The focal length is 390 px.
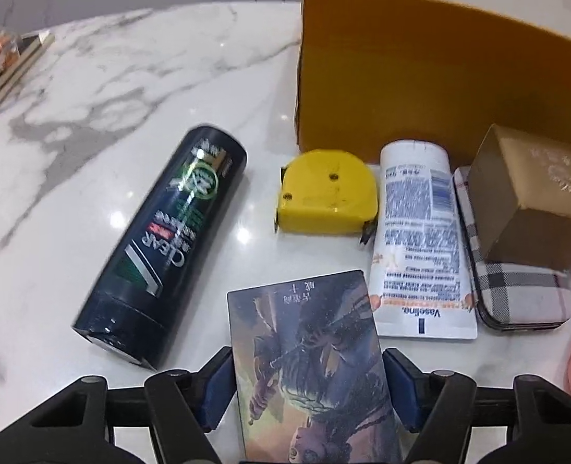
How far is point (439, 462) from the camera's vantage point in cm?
5.7

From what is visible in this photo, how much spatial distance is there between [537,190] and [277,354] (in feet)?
0.428

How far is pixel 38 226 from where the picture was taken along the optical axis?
0.220 meters

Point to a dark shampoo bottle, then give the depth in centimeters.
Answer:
[166, 249], 17.2 centimeters

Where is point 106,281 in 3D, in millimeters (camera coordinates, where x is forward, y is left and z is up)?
(157, 79, -20)

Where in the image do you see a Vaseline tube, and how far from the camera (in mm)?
(419, 239), 186 mm

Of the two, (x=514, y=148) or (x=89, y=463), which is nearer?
(x=89, y=463)

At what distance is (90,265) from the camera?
202mm

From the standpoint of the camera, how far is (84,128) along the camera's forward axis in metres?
0.276

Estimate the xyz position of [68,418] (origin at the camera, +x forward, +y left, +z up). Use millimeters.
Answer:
(77, 55, -44)

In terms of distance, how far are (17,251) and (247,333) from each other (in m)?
0.177

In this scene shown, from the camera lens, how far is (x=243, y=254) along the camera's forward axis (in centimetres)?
20.4

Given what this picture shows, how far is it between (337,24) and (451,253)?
0.126m

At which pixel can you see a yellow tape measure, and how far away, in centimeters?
(325, 192), 20.2 centimeters

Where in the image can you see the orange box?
[469, 72]

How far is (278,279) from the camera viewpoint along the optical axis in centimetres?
19.4

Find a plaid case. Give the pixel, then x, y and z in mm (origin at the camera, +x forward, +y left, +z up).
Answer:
(515, 291), at (164, -112, -27)

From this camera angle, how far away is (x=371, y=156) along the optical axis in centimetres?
23.6

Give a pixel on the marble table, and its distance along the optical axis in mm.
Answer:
(51,166), 253 mm

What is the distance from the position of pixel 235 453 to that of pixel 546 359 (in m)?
0.162

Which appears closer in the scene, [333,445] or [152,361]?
[333,445]

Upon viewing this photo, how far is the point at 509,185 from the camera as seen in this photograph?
15.2cm

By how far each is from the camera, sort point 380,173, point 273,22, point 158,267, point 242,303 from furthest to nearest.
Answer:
point 273,22 → point 380,173 → point 158,267 → point 242,303
